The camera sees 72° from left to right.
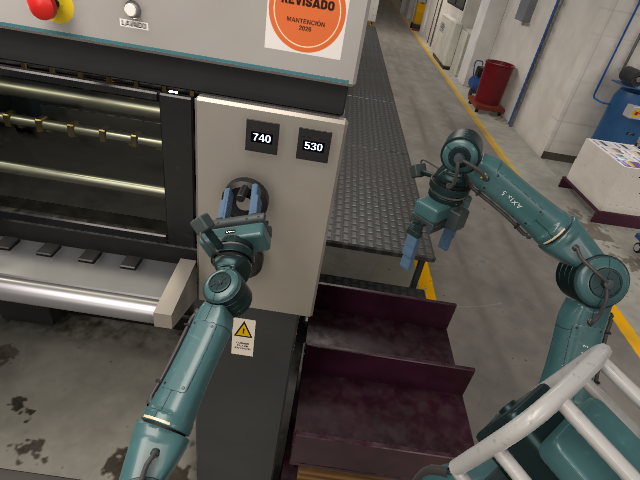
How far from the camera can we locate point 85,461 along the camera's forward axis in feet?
5.901

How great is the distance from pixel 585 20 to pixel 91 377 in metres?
6.195

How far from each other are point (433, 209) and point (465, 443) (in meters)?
1.148

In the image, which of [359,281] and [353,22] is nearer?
[353,22]

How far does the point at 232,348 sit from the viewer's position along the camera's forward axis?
47.32 inches

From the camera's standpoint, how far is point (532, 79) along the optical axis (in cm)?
632.8

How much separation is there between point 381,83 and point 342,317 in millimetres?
4538

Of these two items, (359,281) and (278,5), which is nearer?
(278,5)

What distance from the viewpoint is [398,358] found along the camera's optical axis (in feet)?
5.269

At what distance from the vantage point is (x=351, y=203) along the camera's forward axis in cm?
290.9

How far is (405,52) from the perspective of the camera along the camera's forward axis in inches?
422.40

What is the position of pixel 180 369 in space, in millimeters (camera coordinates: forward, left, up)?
(584, 187, -173)

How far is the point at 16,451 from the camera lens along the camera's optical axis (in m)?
1.792

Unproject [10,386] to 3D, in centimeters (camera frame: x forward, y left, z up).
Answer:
(202.2, 143.5, -67.9)

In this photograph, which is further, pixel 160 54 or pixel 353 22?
pixel 160 54

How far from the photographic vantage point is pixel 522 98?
21.199ft

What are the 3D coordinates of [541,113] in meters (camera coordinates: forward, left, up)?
(5.898, -2.996, 1.711)

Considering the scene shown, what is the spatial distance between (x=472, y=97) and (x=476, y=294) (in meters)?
5.313

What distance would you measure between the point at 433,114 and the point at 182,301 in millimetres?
6446

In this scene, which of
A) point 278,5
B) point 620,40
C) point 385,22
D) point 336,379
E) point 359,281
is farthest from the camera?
point 385,22

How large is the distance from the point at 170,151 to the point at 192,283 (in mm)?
296

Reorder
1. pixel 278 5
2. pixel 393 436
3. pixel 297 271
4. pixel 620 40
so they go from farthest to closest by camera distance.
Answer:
pixel 620 40 > pixel 393 436 > pixel 297 271 > pixel 278 5

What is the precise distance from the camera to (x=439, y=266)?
333.4 centimetres
